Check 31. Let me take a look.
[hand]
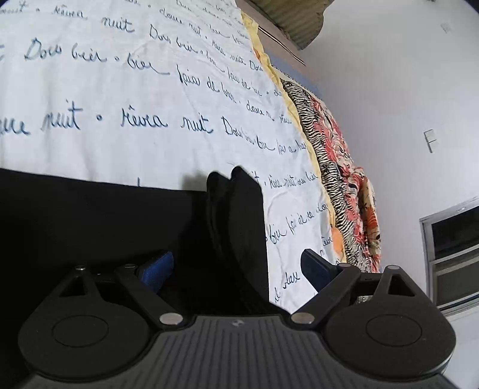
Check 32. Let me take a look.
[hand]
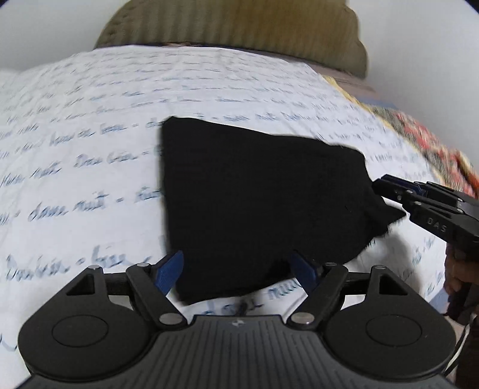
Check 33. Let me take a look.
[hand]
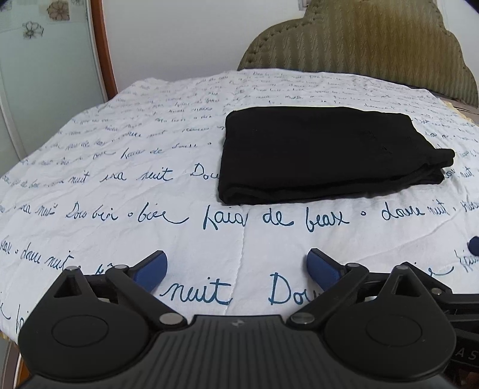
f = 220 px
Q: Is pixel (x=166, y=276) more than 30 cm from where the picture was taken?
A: no
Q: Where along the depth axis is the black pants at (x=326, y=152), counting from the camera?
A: 21.5 cm
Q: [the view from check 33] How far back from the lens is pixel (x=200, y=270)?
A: 14.7 cm
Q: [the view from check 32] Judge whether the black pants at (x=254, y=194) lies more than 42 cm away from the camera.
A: no
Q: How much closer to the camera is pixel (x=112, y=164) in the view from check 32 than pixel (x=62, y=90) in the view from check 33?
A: 47.1 cm
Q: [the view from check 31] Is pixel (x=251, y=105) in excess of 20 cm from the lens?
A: yes
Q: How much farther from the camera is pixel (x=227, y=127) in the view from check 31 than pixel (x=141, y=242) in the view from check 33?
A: 9.2 cm
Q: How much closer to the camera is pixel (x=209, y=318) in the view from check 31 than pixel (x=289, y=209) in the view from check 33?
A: 12.7 cm
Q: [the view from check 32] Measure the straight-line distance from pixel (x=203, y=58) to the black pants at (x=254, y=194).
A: 52.6 cm
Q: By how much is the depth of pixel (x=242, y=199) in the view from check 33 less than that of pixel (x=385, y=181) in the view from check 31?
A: 123.1 cm
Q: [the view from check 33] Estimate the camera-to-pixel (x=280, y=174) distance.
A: 19.1 cm
